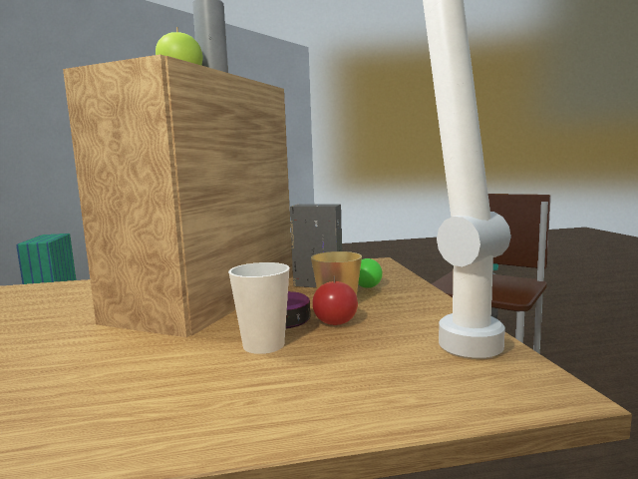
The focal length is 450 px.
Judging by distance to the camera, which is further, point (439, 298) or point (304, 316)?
point (439, 298)

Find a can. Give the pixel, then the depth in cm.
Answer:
(211, 33), 76.5 cm

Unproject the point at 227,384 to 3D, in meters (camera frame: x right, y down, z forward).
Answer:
(-0.104, 0.166, 0.515)

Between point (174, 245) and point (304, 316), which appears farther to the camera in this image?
point (304, 316)

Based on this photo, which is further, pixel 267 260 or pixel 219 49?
pixel 267 260

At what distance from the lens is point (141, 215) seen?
64.8cm

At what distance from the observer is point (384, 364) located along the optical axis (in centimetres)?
55.0

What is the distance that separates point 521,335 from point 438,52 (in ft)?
4.947

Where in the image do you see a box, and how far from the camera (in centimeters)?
(313, 238), 86.8 centimeters

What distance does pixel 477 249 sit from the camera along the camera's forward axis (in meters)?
0.526

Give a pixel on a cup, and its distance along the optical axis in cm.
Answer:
(261, 304), 57.3 cm

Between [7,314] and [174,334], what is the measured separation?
35.5cm

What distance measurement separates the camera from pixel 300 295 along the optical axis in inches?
28.37

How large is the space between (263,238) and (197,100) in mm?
288

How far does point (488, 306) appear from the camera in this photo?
562mm

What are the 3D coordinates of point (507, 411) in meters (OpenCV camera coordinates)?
(0.185, 0.169, 0.442)

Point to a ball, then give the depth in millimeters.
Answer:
(370, 273), 842 millimeters

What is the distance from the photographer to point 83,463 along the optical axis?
0.387 metres

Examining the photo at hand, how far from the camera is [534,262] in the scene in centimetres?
205.6

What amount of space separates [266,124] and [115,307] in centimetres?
41.6

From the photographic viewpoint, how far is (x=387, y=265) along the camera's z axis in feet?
3.416
